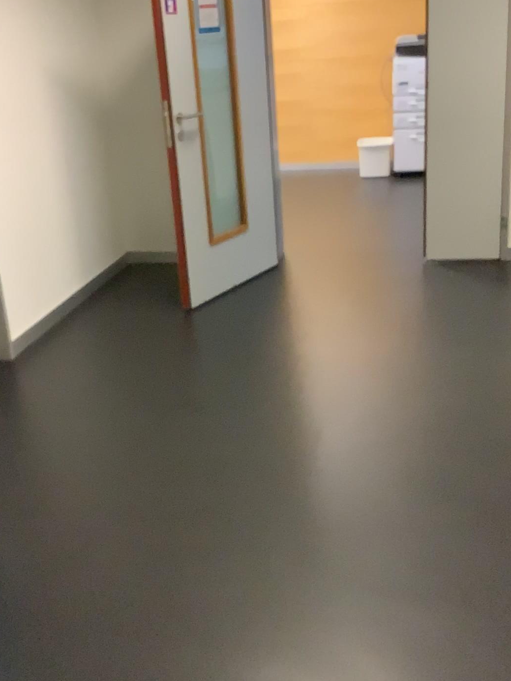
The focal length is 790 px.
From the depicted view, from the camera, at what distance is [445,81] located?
4.38m

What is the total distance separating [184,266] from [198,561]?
2.16 m

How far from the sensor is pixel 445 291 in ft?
13.8

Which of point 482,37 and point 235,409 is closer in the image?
point 235,409

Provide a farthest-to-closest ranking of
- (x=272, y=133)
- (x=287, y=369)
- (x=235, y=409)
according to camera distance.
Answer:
(x=272, y=133), (x=287, y=369), (x=235, y=409)

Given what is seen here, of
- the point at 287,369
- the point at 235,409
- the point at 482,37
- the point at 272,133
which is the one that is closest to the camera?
the point at 235,409

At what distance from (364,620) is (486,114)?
3308 mm

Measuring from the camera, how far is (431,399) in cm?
304

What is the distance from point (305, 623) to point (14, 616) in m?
0.75

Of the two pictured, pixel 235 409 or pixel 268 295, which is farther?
pixel 268 295

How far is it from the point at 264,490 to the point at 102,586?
2.00 feet

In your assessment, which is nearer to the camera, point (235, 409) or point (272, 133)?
point (235, 409)

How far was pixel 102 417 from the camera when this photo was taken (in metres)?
3.11

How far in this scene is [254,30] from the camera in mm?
4335

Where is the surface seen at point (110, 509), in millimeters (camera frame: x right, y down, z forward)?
(-453, 524, 2511)

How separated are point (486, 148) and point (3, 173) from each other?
2668 millimetres

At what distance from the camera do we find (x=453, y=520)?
2.32 metres

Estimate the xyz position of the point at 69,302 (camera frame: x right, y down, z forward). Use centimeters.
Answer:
(-102, -21, 435)

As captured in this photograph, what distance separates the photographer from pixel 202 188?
4220mm

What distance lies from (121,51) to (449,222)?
2254 millimetres

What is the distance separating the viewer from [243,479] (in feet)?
8.60

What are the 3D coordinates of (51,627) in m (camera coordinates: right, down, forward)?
(-0.51, 0.72, 2.04)

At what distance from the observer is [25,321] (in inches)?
152
